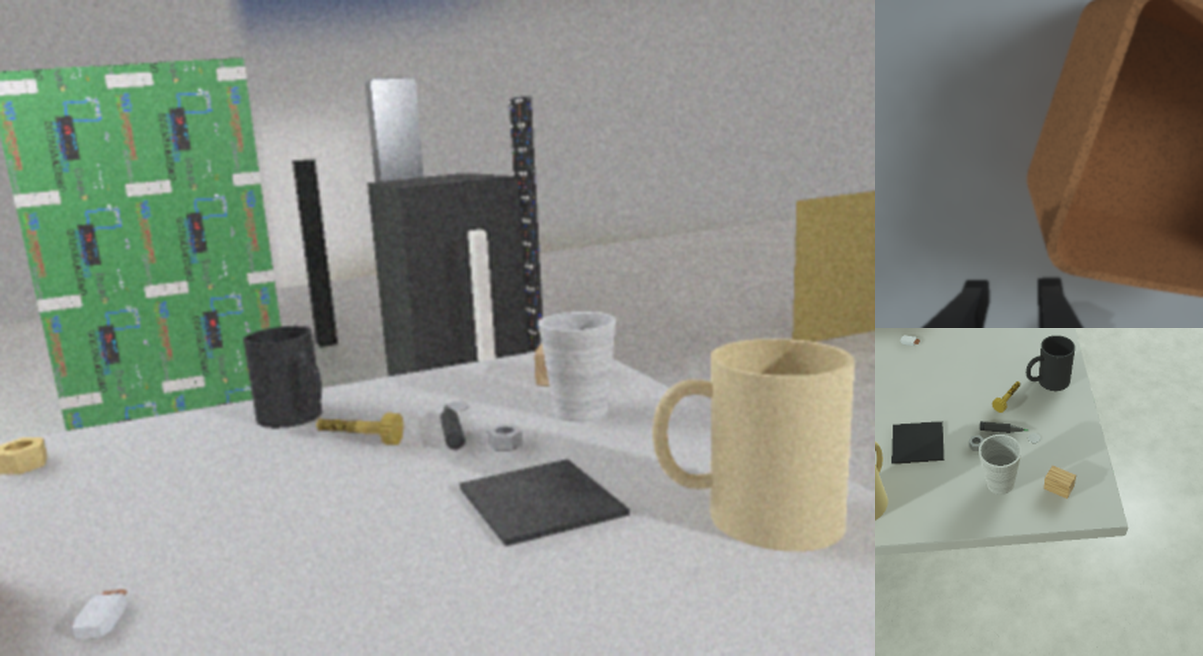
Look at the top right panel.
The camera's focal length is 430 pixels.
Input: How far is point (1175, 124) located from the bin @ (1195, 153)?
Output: 2.2 centimetres
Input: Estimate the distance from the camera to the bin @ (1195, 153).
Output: 22.6 centimetres
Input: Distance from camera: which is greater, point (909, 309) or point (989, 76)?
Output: point (909, 309)
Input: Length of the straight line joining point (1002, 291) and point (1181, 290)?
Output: 11.1 centimetres
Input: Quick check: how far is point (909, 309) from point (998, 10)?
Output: 17.5 centimetres
